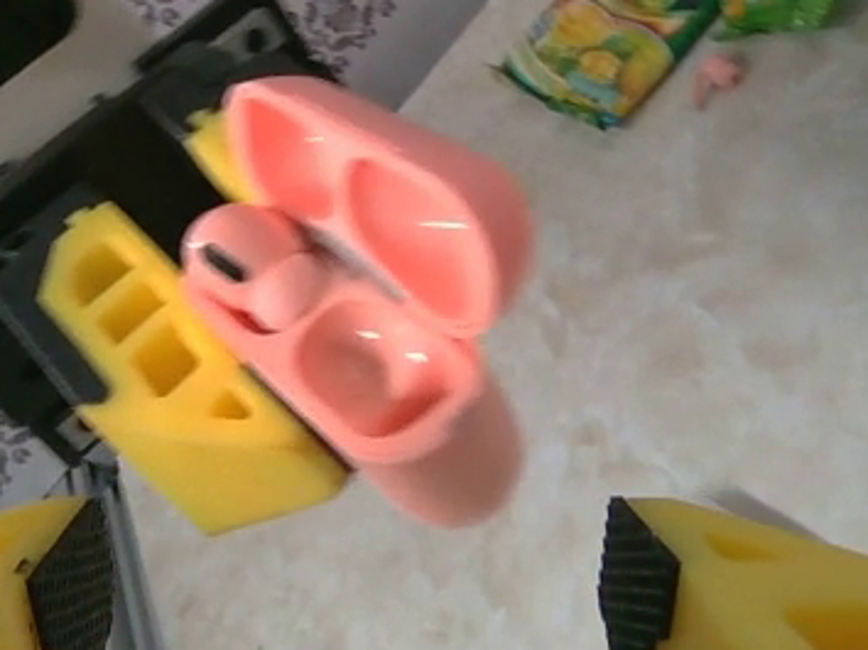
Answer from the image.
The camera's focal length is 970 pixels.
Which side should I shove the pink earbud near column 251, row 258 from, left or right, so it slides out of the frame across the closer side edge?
Right

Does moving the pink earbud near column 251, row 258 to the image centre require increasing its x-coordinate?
Yes

